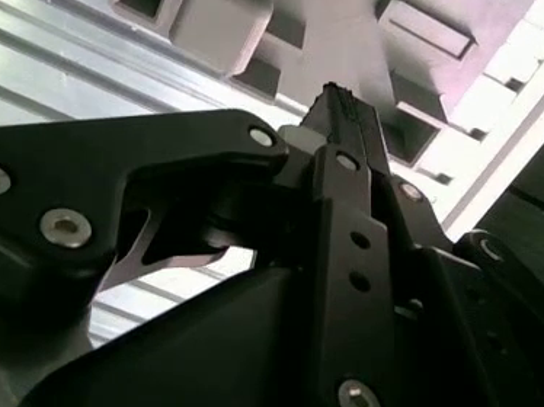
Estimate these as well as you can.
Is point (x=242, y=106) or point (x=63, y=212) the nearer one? Point (x=63, y=212)
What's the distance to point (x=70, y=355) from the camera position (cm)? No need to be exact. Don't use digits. Eight centimetres
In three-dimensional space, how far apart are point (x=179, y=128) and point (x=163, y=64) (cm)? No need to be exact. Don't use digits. Twenty-seven centimetres
